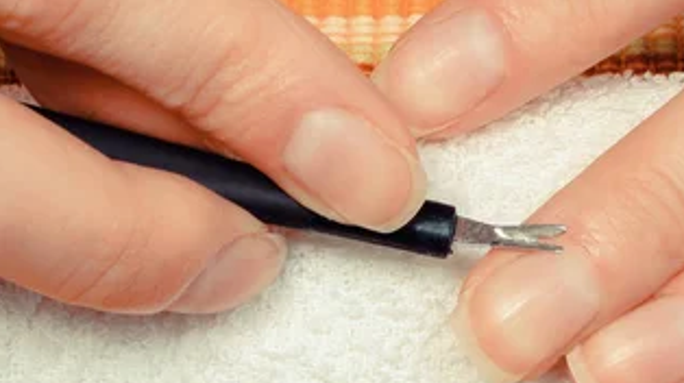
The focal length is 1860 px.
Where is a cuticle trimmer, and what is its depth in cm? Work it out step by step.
Location: (288, 209)
Opposite edges: (27, 105), (558, 249)
Span in the image = sqrt((558 - 27)^2 + (249 - 105)^2) = 550 px
Physical span: about 6.0 cm
Distance = focal length * physical span / span in the image = 1860 * 6.0 / 550 = 20.3 cm
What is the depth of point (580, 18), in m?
0.22
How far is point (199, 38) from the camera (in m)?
0.19
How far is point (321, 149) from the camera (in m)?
0.20
